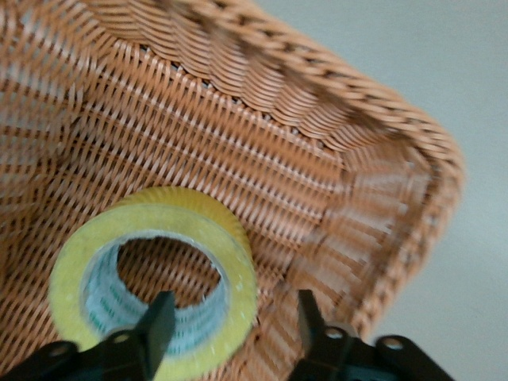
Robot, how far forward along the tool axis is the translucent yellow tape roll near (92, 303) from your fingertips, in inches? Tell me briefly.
I'd say 0.5 in.
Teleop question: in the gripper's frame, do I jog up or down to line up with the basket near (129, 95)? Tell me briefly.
Move the gripper up.
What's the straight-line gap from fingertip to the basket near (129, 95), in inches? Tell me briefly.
About 5.4 in straight-line.
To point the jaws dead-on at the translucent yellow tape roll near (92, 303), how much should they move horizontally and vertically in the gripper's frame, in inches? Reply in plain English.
3.3 in to the left and 0.3 in down to line up with the translucent yellow tape roll near (92, 303).
